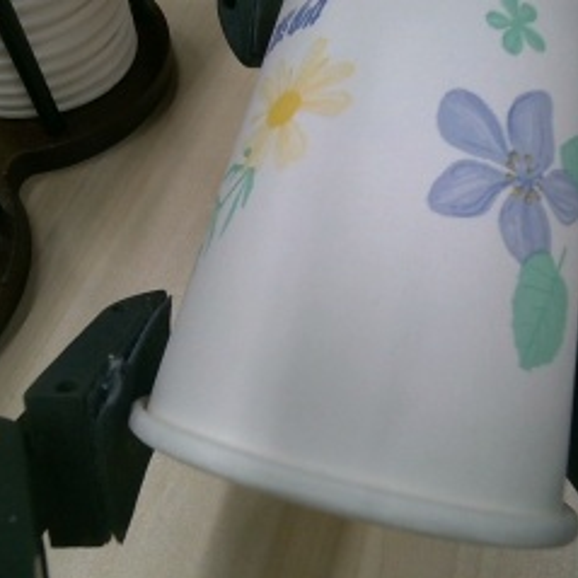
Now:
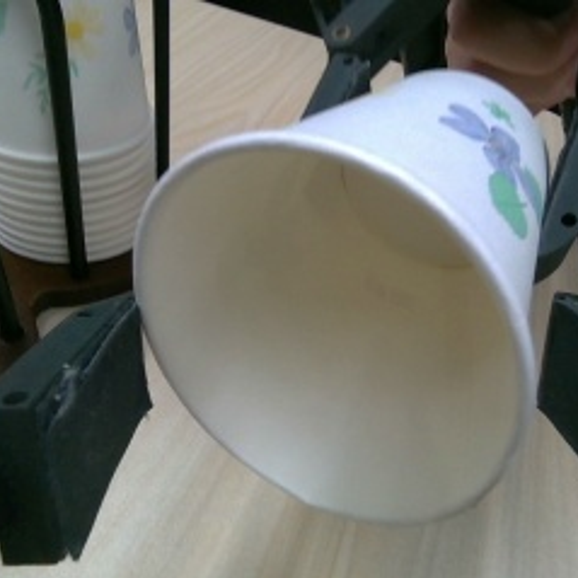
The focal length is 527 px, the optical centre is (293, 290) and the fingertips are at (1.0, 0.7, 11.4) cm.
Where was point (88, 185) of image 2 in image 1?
[28, 16]
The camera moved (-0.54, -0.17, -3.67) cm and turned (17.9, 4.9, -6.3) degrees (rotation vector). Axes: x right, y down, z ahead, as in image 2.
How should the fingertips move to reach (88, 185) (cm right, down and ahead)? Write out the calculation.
Same point in image 1: (28, 16)
Lens distortion: small
With the camera's turn undone = (28, 16) rotated by (-17.9, -4.9, 6.3) degrees = (24, 167)
Shift in x = 24 − 88 = -64 px
Pixels from centre = 24 − 293 = -269 px
Depth = (focal length × move right − pixels from centre × move ahead) / shift = (527 × (-0.54) − (-269) × (-3.67)) / (-64) = (-284.58 − 987.23) / (-64) = -1271.81 / (-64) = 19.9 cm
Right of the camera = (x − centre x) × depth / focal length = (88 − 293) × 19.9 / 527 = -7.7 cm
Down from the camera = (y − centre y) × depth / focal length = (185 − 290) × 19.9 / 527 = -4.0 cm
Offset = (right, down, depth) − fingertips = (-7.7, -4.0, 19.9) − (1.0, 0.7, 11.4) = (-8.7, -4.7, 8.5) cm
Between the fingers? no
